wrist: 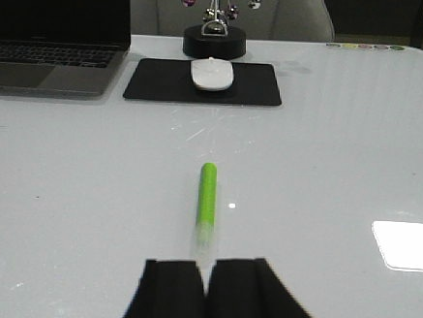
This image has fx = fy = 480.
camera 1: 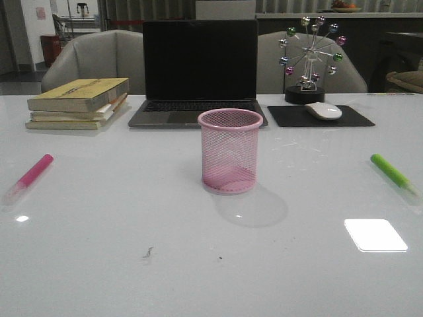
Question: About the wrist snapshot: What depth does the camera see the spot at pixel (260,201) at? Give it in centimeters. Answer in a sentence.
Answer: I'd estimate 43.4 cm.

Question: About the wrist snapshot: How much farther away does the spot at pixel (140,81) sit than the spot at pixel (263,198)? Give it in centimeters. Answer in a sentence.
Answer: Depth difference is 23.4 cm.

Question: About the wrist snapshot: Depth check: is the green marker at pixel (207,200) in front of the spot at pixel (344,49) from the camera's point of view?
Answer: yes

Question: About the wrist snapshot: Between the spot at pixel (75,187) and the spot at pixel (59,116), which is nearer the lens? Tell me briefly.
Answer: The spot at pixel (75,187).

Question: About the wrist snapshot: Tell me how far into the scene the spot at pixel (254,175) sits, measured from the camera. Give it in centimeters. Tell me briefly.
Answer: Looks like 47.1 cm.

